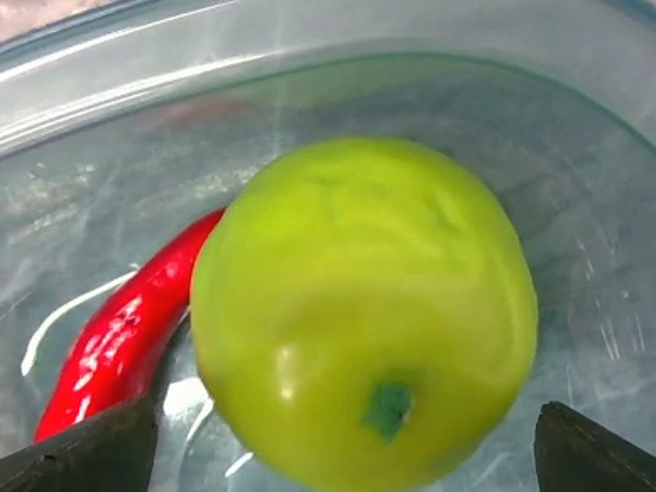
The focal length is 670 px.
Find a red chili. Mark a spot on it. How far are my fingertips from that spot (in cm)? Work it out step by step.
Where the fingertips would meet: at (339, 417), depth ~ 14.9 cm
Red chili: at (110, 362), depth ~ 18.0 cm
Ahead = object depth - fingertip depth = 18.0 - 14.9 = 3.1 cm
Right of the fingertips ~ -6.3 cm
Down from the fingertips ~ -1.1 cm
Distance = sqrt(ahead**2 + right**2 + down**2) = sqrt(3.1**2 + (-6.3)**2 + (-1.1)**2) = 7.1 cm
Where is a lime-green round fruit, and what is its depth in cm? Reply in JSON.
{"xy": [367, 305], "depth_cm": 12.6}
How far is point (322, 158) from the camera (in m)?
0.139
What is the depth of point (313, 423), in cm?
13.2
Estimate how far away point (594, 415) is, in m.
0.199
